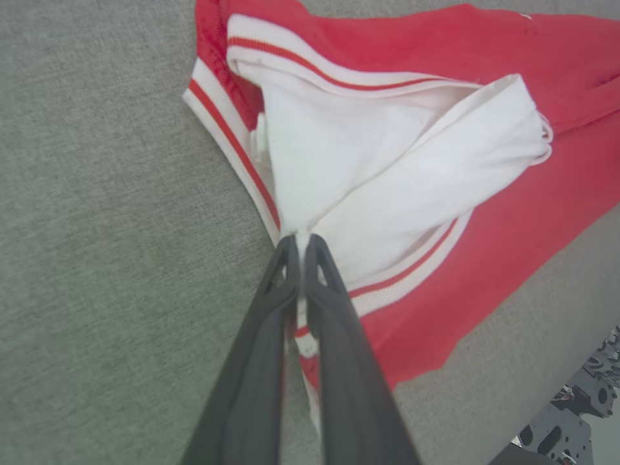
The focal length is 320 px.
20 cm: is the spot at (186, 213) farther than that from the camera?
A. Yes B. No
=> B
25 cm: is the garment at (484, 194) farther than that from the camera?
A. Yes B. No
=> B
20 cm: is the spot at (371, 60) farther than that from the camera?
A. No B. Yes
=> A
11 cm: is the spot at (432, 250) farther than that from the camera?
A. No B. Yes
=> B
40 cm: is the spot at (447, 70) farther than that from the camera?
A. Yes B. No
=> B
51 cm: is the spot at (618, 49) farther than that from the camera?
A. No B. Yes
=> A
